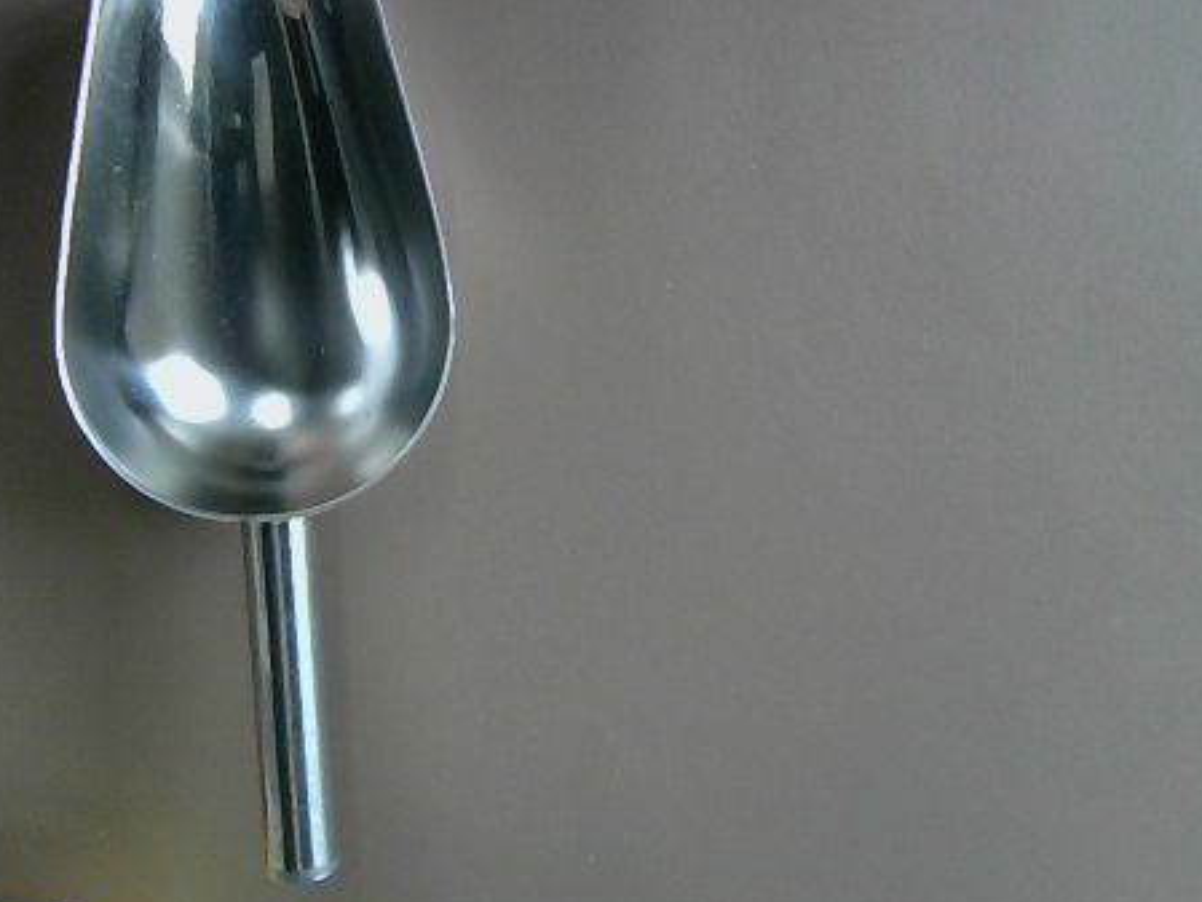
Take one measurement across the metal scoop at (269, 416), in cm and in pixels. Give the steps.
Physical size ≈ 8.6 cm
Edges: (76, 416), (429, 416)
Apparent size = 429 - 76 = 353 px
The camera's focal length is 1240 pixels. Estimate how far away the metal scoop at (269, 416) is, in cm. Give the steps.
Depth = focal length * physical size / apparent size = 1240 * 8.6 / 353 = 30.2 cm
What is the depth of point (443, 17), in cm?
33.4
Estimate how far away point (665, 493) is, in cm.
36.3
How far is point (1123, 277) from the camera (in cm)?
35.9
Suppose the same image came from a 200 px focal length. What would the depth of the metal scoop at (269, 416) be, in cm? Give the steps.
Depth = focal length * physical size / apparent size = 200 * 8.6 / 353 = 4.9 cm
